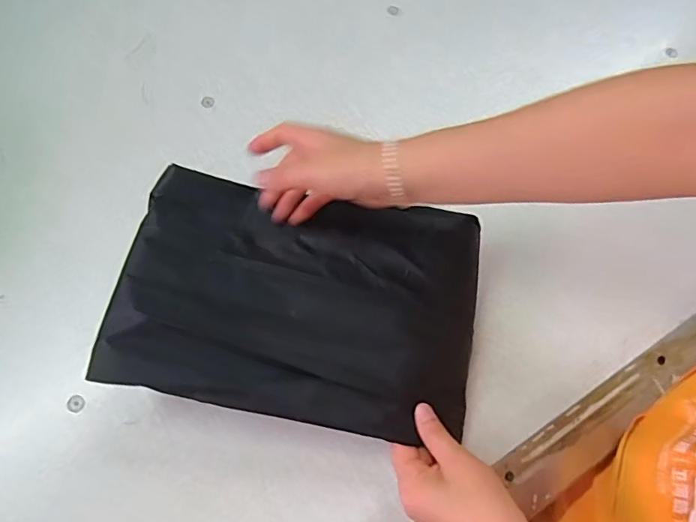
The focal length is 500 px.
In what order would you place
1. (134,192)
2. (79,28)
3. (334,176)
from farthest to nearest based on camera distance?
(79,28) → (134,192) → (334,176)

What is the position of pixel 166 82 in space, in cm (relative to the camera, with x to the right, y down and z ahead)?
(-19.8, -19.5, 54.6)

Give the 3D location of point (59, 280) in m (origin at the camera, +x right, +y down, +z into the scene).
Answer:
(-0.273, 0.019, 0.474)

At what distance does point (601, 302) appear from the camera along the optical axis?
0.48 m

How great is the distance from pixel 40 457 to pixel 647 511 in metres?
0.48

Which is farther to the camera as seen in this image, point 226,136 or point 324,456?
point 226,136

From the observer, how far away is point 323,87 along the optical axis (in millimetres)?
560

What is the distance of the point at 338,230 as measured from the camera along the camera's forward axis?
0.43m

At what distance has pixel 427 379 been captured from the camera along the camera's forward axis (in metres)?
0.40

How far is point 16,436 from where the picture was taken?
16.73 inches

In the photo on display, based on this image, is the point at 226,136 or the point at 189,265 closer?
the point at 189,265

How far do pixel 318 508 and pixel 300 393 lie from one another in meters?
0.11

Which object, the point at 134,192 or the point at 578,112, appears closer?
the point at 578,112

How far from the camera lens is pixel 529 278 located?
0.48 m

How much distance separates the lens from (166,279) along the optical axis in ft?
1.29

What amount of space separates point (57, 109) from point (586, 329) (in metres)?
0.58

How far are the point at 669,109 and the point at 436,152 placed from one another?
0.13 m

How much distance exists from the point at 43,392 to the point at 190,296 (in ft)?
0.57

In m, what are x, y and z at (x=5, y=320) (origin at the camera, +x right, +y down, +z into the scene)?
(-0.313, 0.054, 0.458)

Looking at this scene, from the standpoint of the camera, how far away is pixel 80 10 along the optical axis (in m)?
0.58

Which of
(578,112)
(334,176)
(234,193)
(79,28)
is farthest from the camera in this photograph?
(79,28)

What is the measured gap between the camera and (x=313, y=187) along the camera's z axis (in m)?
0.37

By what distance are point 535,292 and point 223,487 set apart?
32.8 cm
